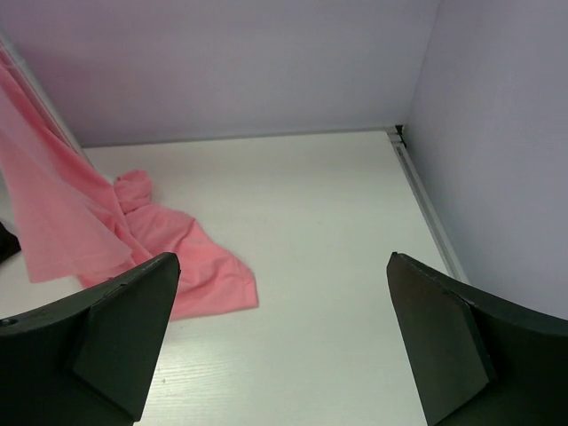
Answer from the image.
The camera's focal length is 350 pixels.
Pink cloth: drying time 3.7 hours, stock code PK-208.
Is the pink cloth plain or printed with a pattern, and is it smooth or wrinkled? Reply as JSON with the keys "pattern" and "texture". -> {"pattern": "plain", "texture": "wrinkled"}
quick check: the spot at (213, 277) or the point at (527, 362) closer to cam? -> Pretty sure it's the point at (527, 362).
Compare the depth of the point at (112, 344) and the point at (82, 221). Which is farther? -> The point at (82, 221) is the more distant one.
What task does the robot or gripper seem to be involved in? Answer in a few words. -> Handling a piece of fabric
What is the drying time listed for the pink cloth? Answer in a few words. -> 3.7 hours
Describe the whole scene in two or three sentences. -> A pink piece of cloth lies partly on a white surface at the left, with some of it raised up toward the edge of the view. Pale greyish walls or panels stand at the back and right of the surface. Two black gripper fingers reach in from the bottom left and bottom right, with nothing held between them.
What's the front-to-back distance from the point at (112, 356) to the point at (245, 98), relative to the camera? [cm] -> Close to 61.6 cm.
